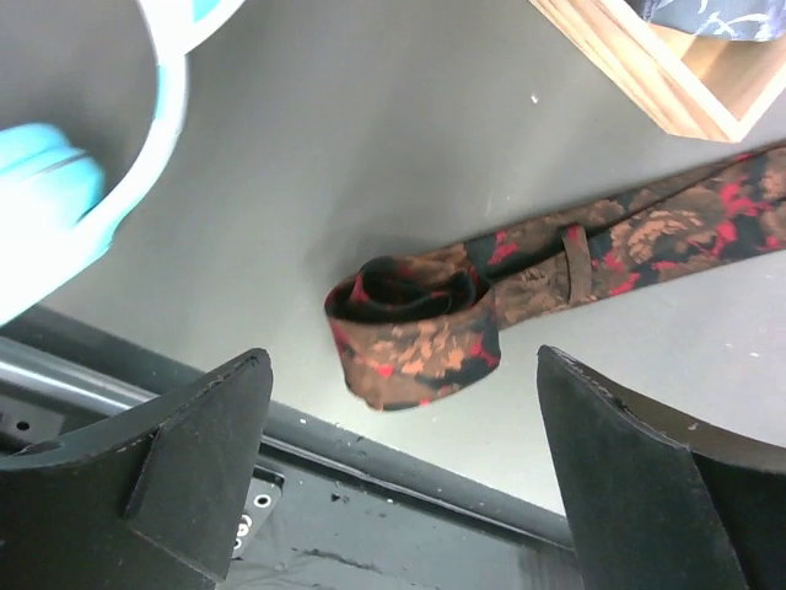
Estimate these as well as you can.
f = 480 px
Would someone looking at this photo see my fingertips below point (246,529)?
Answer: no
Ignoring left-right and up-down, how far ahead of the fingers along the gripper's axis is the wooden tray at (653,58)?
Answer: 13.7 centimeters
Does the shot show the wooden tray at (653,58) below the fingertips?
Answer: no
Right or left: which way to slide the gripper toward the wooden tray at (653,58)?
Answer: right
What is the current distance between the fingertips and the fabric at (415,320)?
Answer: 8.9 centimeters
